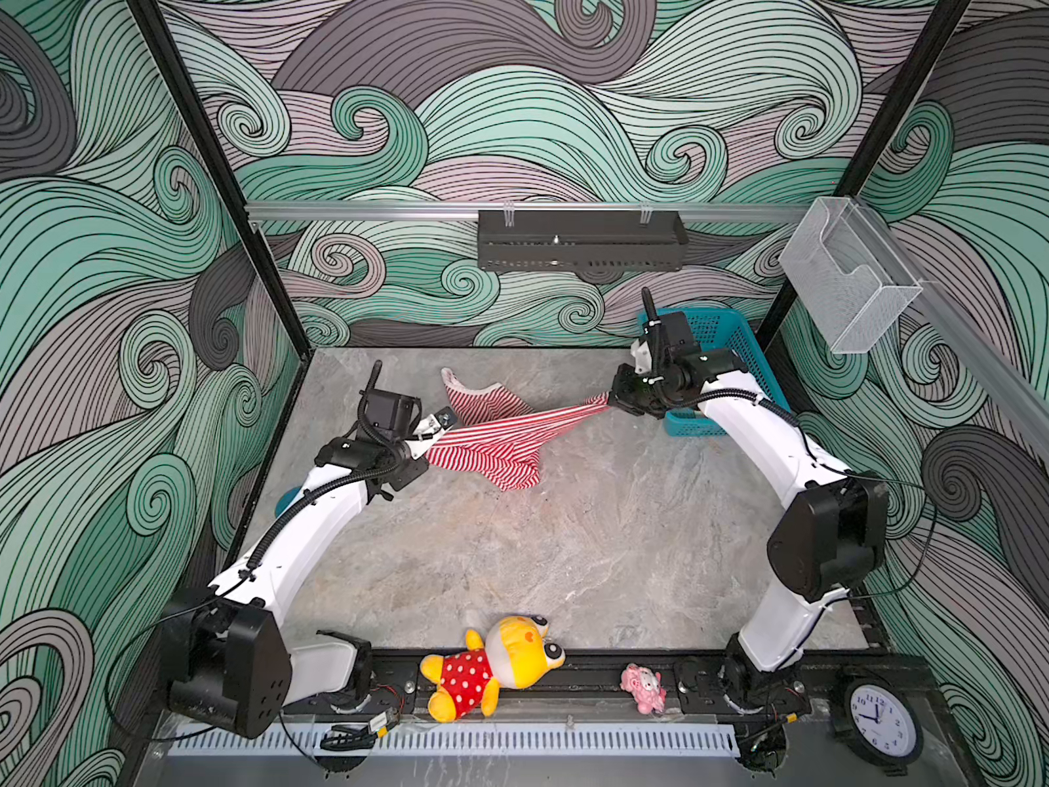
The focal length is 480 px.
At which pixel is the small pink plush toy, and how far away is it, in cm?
(648, 688), 71.6 cm
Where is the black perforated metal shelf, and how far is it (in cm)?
(645, 239), 97.0 cm
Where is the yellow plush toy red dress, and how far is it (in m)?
(516, 653), 0.712 m
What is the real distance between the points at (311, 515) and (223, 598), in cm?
10.6
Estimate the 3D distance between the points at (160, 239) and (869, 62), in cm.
118.1
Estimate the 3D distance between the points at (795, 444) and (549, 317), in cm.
76.3
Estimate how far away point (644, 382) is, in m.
0.753
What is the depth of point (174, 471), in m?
0.806
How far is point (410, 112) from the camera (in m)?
0.842
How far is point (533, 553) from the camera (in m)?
0.897
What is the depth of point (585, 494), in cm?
97.6
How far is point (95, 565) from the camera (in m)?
0.652
